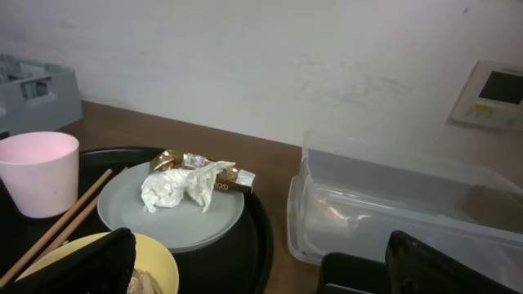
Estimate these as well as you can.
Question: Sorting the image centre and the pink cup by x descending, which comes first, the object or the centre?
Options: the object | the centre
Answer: the centre

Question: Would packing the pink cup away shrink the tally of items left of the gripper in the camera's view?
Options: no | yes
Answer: yes

